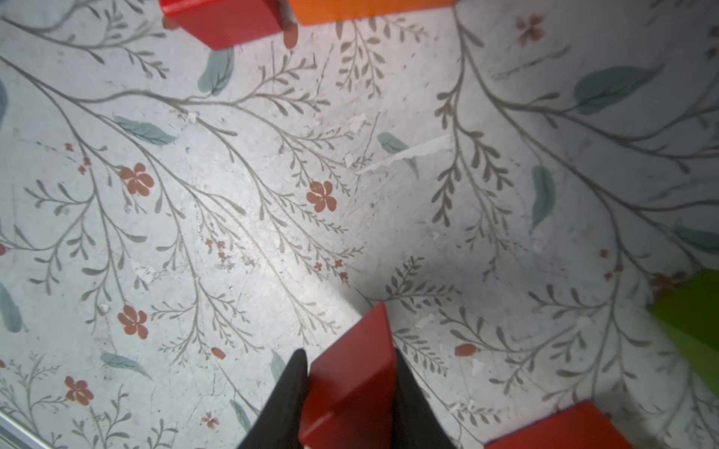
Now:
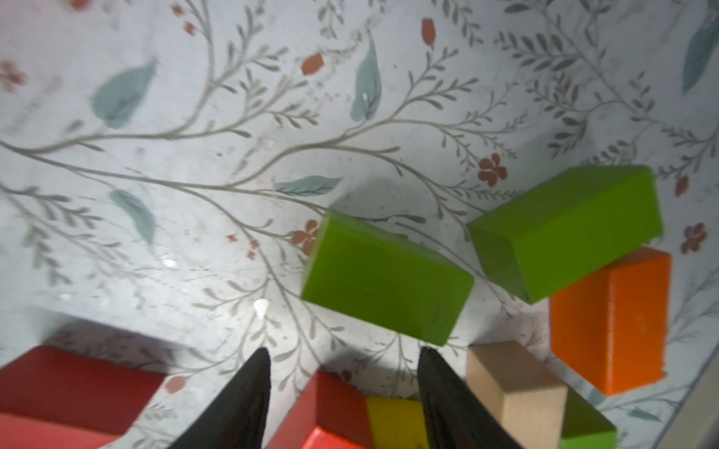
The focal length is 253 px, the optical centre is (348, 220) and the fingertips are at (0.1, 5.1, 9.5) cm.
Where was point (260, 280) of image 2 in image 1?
[599, 300]
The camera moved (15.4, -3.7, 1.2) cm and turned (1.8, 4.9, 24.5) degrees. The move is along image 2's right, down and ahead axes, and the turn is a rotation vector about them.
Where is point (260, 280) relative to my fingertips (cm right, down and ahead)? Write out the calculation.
Match in image 1: (599, 300)
Lens distortion: small
Corrected for the turn = (599, 300) rotated by (-1.8, -4.9, -24.5) degrees = (571, 203)
Shift in x = 571 - 260 = 311 px
Pixels from centre = 571 - 348 = 223 px
Depth = (focal length · move right - pixels from centre · move ahead) / shift = (253 · 15.4 - 223 · 1.2) / 311 = (3896.2 - 267.6) / 311 = 3628.6 / 311 = 11.7 cm
Right of the camera ≈ -4.0 cm
Down from the camera ≈ 2.6 cm
Offset = (right, down, depth) - fingertips = (-4.0, 2.6, 11.7) - (0.1, 5.1, 9.5) = (-4.1, -2.5, 2.2) cm
Between the fingers? no
